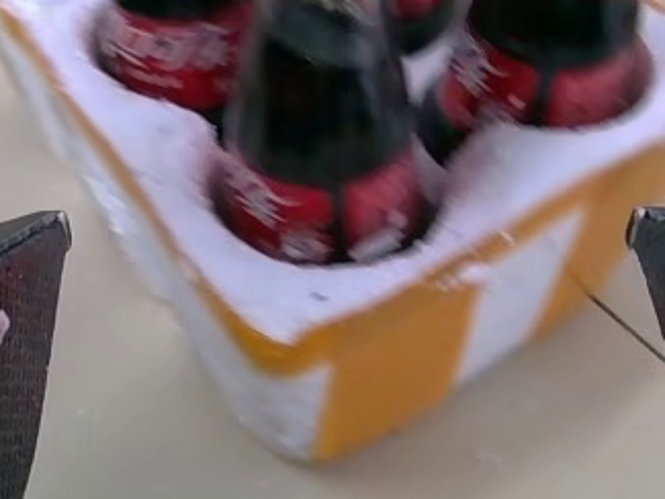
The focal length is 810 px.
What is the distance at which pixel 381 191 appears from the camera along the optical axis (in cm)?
19.8

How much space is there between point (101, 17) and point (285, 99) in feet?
0.299

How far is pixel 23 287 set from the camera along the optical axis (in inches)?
3.27

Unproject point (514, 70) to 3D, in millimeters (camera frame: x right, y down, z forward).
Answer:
(48, -48, 220)

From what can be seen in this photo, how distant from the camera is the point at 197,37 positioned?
230 millimetres

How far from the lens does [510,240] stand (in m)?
0.218

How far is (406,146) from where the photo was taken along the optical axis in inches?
7.85

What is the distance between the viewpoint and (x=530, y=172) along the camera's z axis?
21.9 cm

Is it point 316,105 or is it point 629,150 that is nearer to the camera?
point 316,105

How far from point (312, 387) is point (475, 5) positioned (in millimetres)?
113

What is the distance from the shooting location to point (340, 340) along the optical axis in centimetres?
19.6

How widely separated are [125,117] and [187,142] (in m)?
0.021

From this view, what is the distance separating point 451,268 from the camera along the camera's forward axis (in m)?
0.207

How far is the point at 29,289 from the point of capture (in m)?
0.086

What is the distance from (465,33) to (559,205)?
54 millimetres

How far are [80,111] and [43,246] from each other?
0.145 m

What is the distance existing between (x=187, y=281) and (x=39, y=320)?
0.119 meters

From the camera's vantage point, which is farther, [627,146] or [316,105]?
[627,146]

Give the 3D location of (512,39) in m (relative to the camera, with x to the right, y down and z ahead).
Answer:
(0.047, -0.055, 0.216)

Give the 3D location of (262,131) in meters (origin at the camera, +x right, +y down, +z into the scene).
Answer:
(-0.016, -0.028, 0.188)
